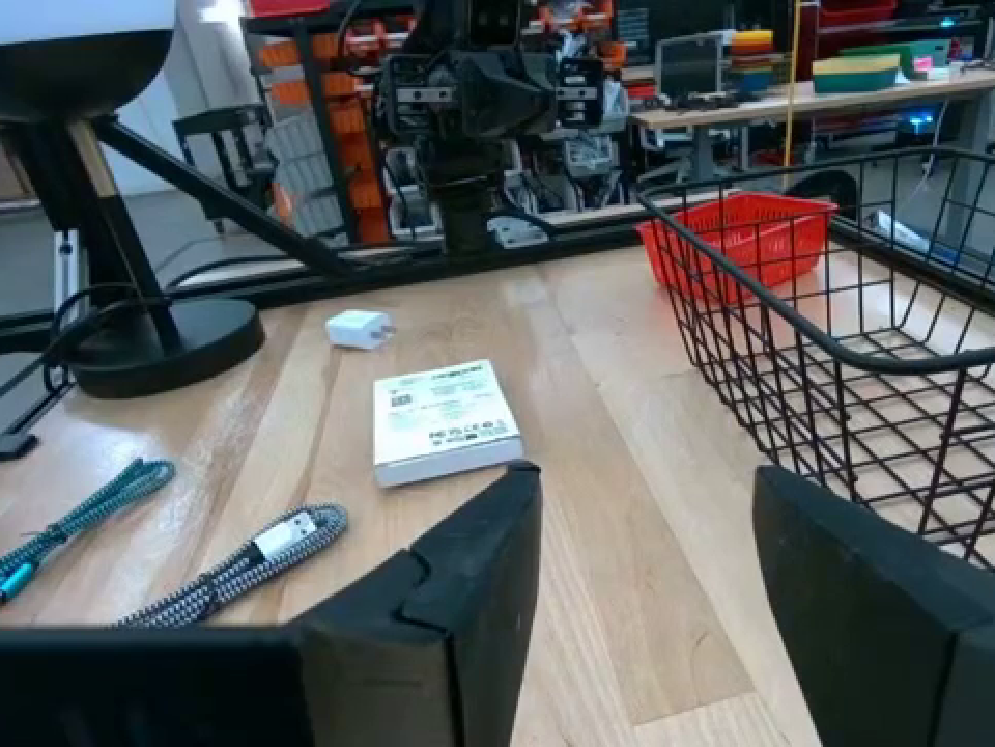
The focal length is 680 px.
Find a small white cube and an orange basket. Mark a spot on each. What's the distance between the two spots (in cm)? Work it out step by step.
Small white cube: pixel (359, 328), depth ≈ 56.8 cm
Orange basket: pixel (765, 229), depth ≈ 60.7 cm
Difference across the image ≈ 36.5 cm
Depth difference = 60.7 − 56.8 = 3.9 cm
Total distance = √(difference across the image² + depth difference²) = √(36.5² + 3.9²) = 36.7 cm
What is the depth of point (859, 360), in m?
0.211
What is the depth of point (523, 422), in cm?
44.3
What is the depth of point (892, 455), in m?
0.370
